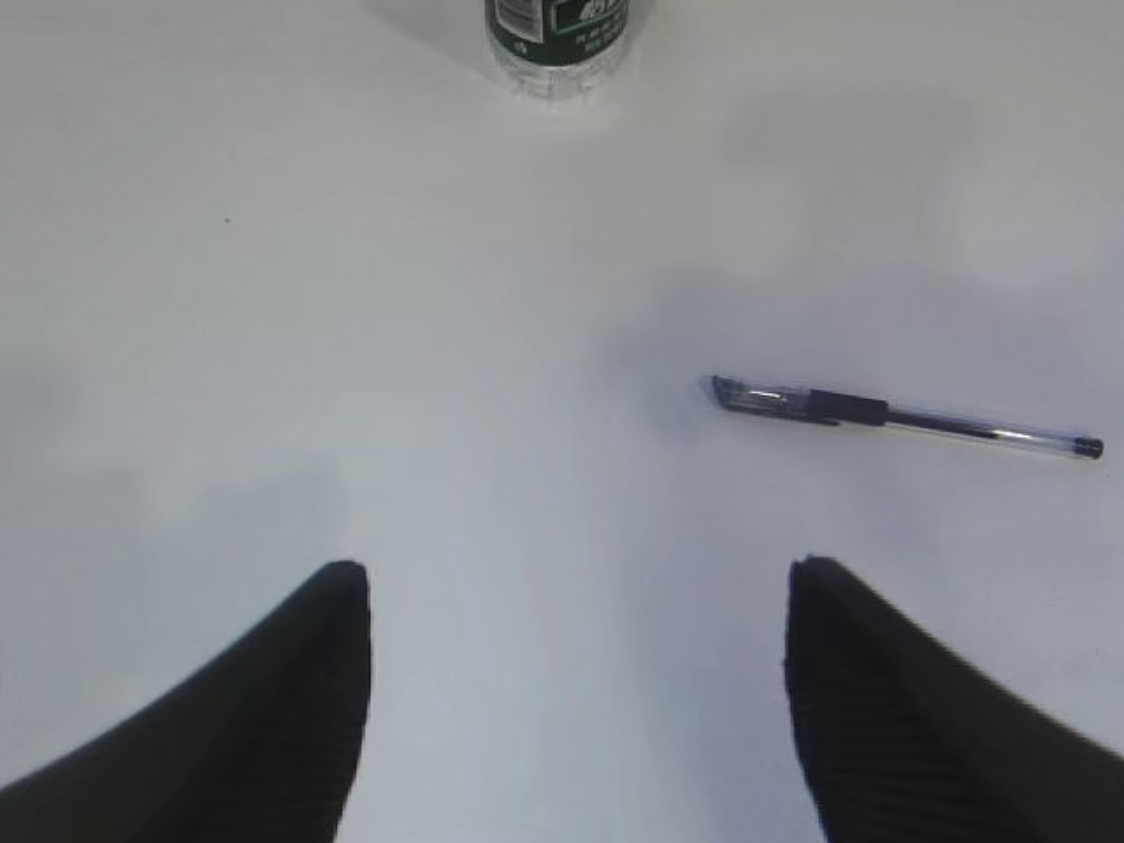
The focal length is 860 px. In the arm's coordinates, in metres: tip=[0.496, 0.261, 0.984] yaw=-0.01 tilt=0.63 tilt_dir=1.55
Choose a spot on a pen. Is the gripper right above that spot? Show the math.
Pen: at (778, 403)
Where the gripper would land: (565, 625)
Error right in the picture ≈ 0.083 m
Error up in the picture ≈ 0.085 m
Picture right, in the arm's axes = (cos(yaw), sin(yaw)) = (cos(-0.01), sin(-0.01)) = (1.000, -0.010)
Picture up, in the arm's axes = (-sin(yaw), cos(yaw)) = (0.010, 1.000)
Move = error right · picture right + error up · picture up = 0.083 · (1.000, -0.010) + 0.085 · (0.010, 1.000) = (0.084, 0.084) m
Goal = tip + move = (0.496, 0.261) + (0.084, 0.084) = (0.580, 0.345) m
Distance to move = √(0.084² + 0.084²) = 0.119 m
Lined up (within 0.02 m)? 0.119 ≥ 0.02, so no
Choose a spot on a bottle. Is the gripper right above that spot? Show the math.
Bottle: at (559, 44)
Where the gripper would land: (565, 625)
Error right in the picture ≈ -0.005 m
Error up in the picture ≈ 0.220 m
Picture right, in the arm's axes = (cos(yaw), sin(yaw)) = (cos(-0.01), sin(-0.01)) = (1.000, -0.010)
Picture up, in the arm's axes = (-sin(yaw), cos(yaw)) = (0.010, 1.000)
Move = error right · picture right + error up · picture up = -0.005 · (1.000, -0.010) + 0.220 · (0.010, 1.000) = (-0.003, 0.220) m
Goal = tip + move = (0.496, 0.261) + (-0.003, 0.220) = (0.493, 0.481) m
Distance to move = √((-0.003)² + 0.220²) = 0.220 m
Lined up (within 0.02 m)? 0.220 ≥ 0.02, so no
